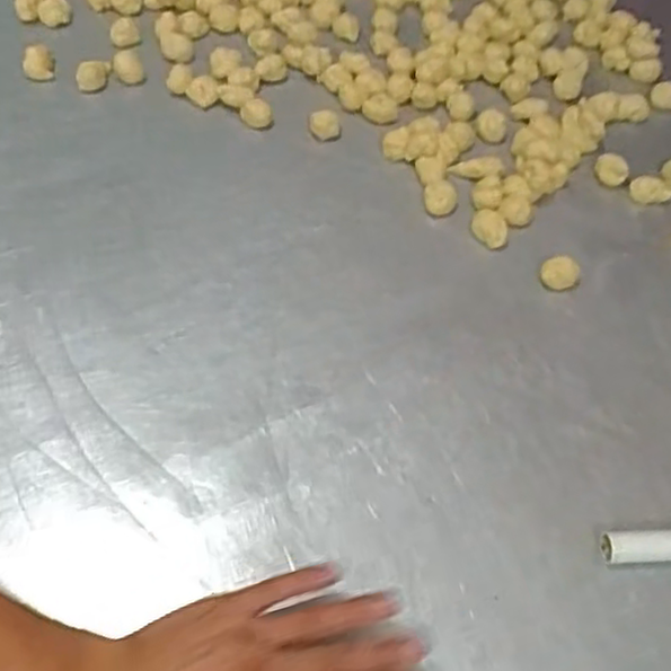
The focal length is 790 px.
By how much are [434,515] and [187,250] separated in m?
0.314

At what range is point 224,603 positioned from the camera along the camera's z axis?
19.69 inches

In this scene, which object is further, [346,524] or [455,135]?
[455,135]

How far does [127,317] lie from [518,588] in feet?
1.204

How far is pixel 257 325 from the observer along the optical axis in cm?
67.0

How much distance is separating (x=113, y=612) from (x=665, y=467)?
1.377 ft

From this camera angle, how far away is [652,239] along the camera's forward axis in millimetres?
746

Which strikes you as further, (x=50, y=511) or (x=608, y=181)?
(x=608, y=181)

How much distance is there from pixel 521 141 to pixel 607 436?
327 mm

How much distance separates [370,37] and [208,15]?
0.183m

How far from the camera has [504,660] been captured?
0.532 meters

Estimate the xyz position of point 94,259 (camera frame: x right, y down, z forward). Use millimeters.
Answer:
(-207, -65, 684)

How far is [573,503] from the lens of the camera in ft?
1.934

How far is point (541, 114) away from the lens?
2.688 ft

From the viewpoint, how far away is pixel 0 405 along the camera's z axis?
60.9 cm

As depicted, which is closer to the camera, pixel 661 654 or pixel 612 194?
pixel 661 654

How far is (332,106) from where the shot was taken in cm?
83.1

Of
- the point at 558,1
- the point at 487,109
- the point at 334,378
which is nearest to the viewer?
the point at 334,378

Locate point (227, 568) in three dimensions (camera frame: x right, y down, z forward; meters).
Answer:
(-0.075, 0.162, 0.553)

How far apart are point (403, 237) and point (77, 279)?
28.9 centimetres

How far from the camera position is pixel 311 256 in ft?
2.353

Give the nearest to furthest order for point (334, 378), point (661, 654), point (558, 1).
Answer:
point (661, 654) → point (334, 378) → point (558, 1)

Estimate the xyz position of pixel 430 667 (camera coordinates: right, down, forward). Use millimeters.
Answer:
(63, 221, 528)
